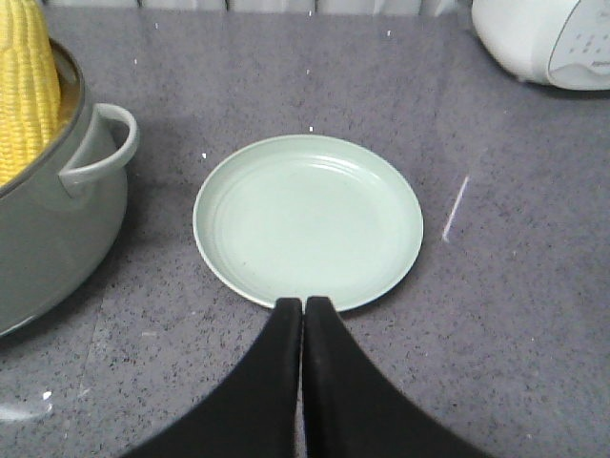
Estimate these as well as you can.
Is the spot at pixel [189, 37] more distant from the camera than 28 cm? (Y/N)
Y
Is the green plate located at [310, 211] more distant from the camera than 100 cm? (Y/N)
N
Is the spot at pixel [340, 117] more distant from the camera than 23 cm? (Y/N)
Y
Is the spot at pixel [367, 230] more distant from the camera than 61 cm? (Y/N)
N
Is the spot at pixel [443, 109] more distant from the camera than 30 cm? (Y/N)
Y
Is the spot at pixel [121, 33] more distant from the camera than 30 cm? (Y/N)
Y
